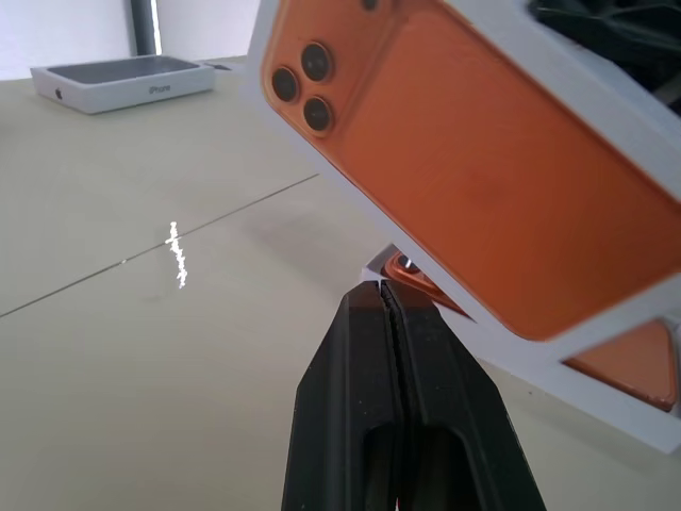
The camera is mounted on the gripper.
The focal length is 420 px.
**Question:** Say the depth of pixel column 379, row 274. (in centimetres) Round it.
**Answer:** 24 cm

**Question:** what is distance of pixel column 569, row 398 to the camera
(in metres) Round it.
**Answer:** 0.21 m

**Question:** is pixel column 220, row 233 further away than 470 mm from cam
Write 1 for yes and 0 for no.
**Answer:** 0

